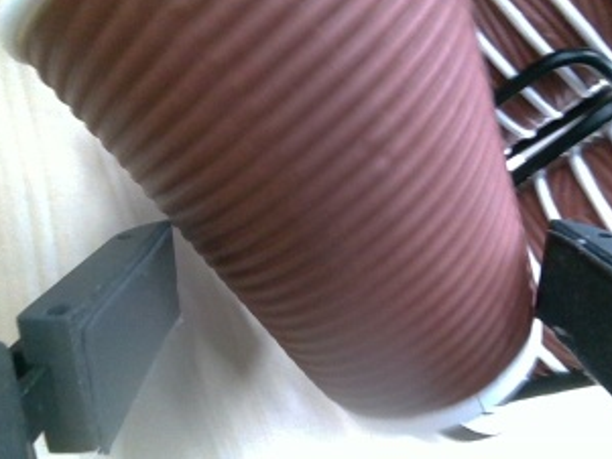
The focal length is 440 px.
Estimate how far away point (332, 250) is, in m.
0.080
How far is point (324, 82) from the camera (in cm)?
6.7
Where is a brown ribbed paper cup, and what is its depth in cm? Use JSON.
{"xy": [279, 92], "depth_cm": 6.7}
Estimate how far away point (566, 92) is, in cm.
17.4
